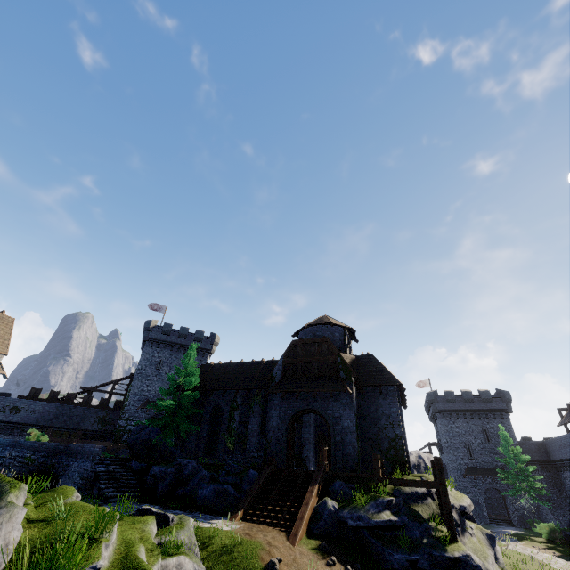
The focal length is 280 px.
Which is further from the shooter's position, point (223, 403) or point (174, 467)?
point (223, 403)

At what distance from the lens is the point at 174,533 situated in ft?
28.2

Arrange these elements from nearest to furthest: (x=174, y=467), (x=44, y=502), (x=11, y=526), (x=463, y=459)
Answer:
(x=11, y=526) → (x=44, y=502) → (x=174, y=467) → (x=463, y=459)

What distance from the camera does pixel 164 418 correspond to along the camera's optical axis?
24094 mm

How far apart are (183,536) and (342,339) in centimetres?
1961

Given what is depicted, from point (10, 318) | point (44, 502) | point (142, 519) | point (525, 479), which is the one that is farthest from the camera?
point (525, 479)

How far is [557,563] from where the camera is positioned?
1881 cm

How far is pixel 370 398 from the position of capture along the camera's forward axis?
22000 mm

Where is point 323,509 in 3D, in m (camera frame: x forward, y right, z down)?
(12.86, 1.75, 10.15)

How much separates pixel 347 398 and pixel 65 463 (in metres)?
18.2

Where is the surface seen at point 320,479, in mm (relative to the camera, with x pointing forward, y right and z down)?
(14836, 1831, 10130)

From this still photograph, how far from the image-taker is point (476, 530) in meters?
16.6

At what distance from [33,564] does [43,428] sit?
41376 millimetres

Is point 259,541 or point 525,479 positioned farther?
point 525,479

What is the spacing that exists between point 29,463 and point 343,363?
21.0m

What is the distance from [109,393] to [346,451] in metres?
37.7

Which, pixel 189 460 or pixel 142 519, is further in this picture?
pixel 189 460

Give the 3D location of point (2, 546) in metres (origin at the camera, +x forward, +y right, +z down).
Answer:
(5.23, -5.19, 4.80)

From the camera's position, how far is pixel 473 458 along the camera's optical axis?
4241 cm

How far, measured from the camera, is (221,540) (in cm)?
1026

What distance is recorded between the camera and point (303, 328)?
27.9 m

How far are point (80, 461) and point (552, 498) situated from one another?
5760 centimetres

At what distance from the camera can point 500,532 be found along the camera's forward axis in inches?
1171
